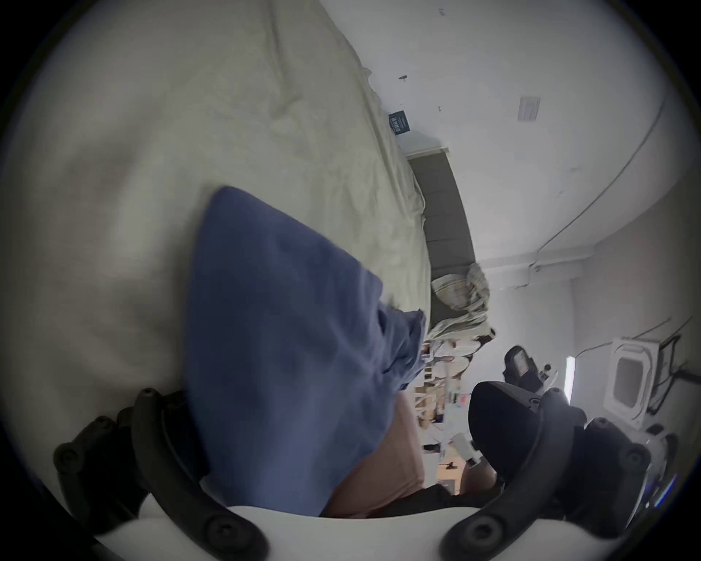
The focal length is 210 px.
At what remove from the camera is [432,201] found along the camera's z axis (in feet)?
3.67

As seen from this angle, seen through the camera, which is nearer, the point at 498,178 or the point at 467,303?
the point at 467,303

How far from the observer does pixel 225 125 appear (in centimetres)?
7.5

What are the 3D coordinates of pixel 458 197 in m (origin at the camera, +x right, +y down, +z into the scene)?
(0.639, -0.496, 1.067)

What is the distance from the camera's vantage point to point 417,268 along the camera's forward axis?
2.517 ft

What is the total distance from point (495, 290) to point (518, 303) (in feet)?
2.52

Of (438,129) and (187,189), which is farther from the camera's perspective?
(438,129)

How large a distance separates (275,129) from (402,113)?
1.25 metres

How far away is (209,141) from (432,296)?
1.07m

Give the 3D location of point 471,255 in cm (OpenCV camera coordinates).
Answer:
(64.2, -14.0, 99.0)

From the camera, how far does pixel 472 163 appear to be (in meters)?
1.31

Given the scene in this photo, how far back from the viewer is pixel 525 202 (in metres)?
1.72

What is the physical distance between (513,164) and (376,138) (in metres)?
1.67

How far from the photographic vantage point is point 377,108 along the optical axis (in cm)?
58.1

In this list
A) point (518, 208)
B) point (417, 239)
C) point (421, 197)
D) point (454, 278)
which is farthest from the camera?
point (518, 208)

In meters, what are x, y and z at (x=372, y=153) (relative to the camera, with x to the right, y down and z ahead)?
(0.042, -0.251, 0.360)

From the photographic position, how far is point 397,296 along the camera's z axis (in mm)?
419

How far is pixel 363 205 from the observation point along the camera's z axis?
273 millimetres

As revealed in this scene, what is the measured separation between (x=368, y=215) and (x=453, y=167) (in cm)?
158.0

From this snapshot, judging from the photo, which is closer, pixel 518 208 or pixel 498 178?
pixel 498 178

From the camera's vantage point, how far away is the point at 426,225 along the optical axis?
1.11m

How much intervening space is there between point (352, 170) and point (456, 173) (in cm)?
168.1

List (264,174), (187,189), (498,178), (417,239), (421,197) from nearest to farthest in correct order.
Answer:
(187,189), (264,174), (417,239), (421,197), (498,178)
